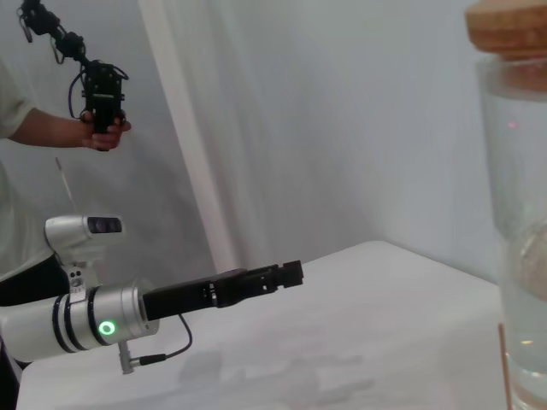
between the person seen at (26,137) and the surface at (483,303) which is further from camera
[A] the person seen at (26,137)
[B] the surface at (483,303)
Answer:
[A]
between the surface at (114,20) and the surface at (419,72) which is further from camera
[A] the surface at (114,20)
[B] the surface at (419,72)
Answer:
[A]
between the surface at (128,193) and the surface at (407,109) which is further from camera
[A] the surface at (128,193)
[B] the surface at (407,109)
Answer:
[A]
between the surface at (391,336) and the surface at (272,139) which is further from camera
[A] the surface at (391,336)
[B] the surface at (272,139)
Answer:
[B]
